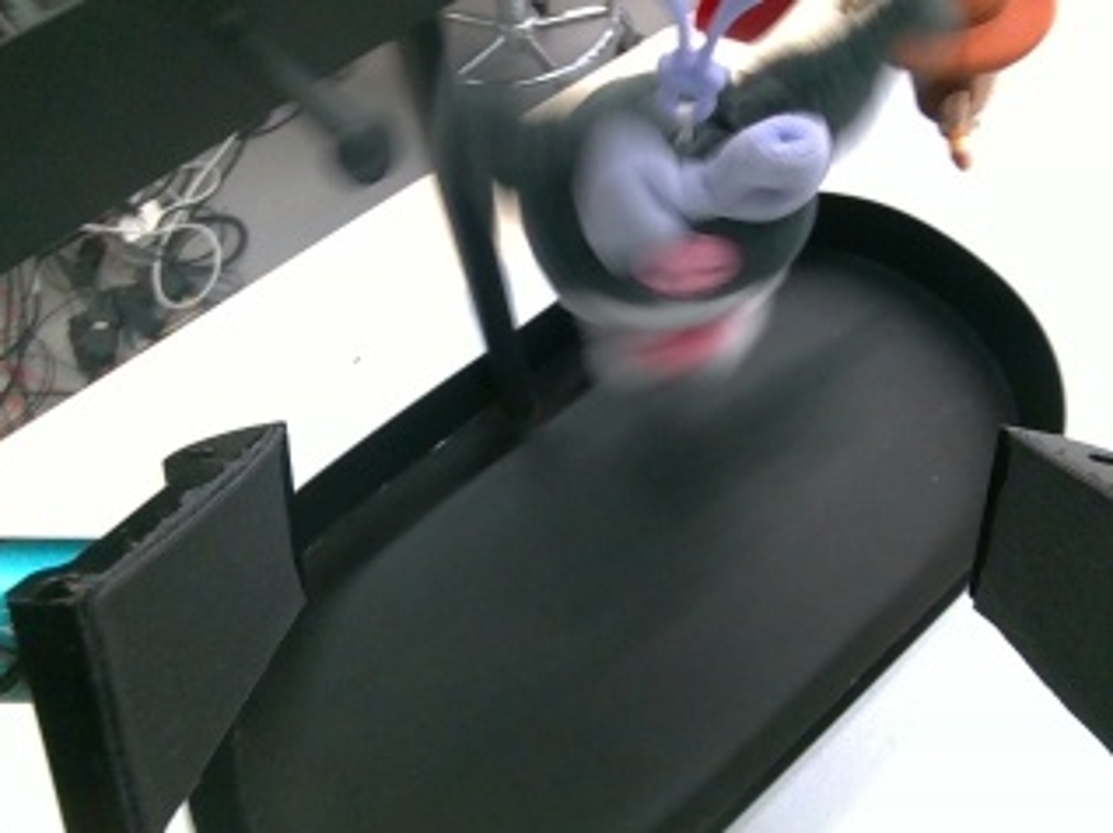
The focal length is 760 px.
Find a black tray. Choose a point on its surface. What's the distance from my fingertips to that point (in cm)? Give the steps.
Where the fingertips would meet: pixel (625, 470), depth: about 11.4 cm
Black tray: pixel (617, 586), depth: about 25.0 cm
Ahead = object depth - fingertip depth = 25.0 - 11.4 = 13.6 cm
Right of the fingertips: about 0.9 cm
Down from the fingertips: about 4.7 cm
Straight-line distance = sqrt(ahead^2 + right^2 + down^2) = sqrt(13.6^2 + 0.9^2 + 4.7^2) = 14.4 cm
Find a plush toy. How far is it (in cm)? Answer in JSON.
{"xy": [666, 183], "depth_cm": 17.4}
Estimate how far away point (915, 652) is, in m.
0.232
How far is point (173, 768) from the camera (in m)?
0.066
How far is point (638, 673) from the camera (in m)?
0.236
